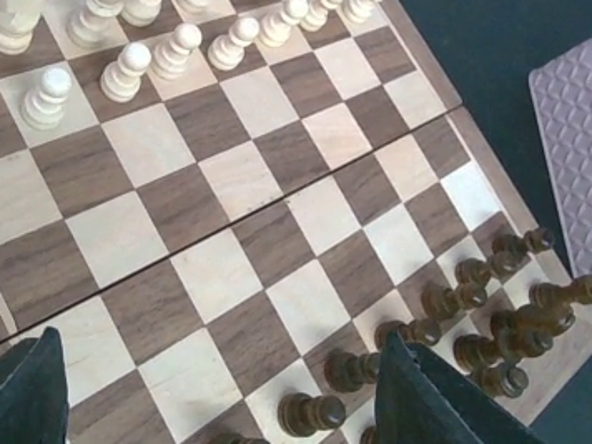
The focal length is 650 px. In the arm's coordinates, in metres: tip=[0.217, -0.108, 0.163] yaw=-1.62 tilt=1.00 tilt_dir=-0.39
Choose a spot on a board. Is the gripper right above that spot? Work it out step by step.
Board: at (187, 353)
Where the gripper would land: (15, 433)
Gap right in the picture ≈ 0.052 m
Gap up in the picture ≈ 0.028 m
Picture right, in the arm's axes = (cos(yaw), sin(yaw)) = (cos(-1.62), sin(-1.62)) = (-0.049, -0.999)
Picture up, in the arm's axes = (-sin(yaw), cos(yaw)) = (0.999, -0.049)
Move = gap right * picture right + gap up * picture up = 0.052 * (-0.049, -0.999) + 0.028 * (0.999, -0.049) = (0.025, -0.053) m
Target = tip + move = (0.217, -0.108) + (0.025, -0.053) = (0.242, -0.161) m
Length of the move = sqrt(0.025^2 + (-0.053)^2) = 0.059 m
Lined up (within 0.02 m)? 0.059 >= 0.02, so no
